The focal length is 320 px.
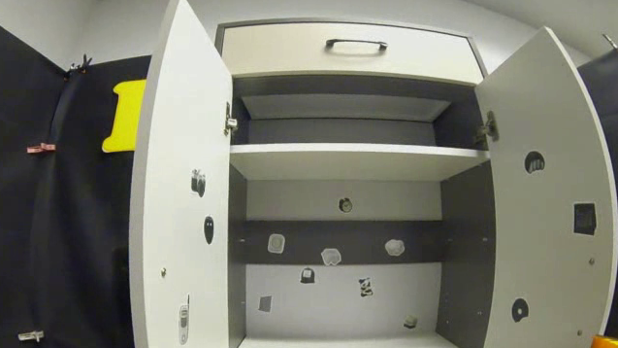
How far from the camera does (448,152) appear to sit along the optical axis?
1.574 feet

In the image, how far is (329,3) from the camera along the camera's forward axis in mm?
1110

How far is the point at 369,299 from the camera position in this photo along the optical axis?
2.110 feet

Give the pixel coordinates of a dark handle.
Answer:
(356, 42)

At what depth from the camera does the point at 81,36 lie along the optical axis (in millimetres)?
1004

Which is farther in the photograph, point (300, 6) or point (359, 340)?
point (300, 6)

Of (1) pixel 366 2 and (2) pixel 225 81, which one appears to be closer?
(2) pixel 225 81

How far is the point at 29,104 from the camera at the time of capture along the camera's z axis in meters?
0.773

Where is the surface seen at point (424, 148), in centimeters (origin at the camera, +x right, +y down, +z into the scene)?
(18.8, -5.3, 48.2)

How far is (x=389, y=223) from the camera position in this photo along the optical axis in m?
0.690

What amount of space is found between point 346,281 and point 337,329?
130 millimetres

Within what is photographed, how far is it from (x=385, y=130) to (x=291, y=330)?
0.582m

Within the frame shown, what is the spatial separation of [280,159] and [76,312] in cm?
84.2

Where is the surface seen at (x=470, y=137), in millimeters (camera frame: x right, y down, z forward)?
(309, -91, 540)

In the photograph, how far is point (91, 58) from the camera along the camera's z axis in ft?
3.129

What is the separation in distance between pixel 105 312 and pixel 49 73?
1062mm

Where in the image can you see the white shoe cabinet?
(348, 162)

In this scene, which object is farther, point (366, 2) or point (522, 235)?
point (366, 2)

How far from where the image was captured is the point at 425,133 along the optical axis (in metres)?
0.753
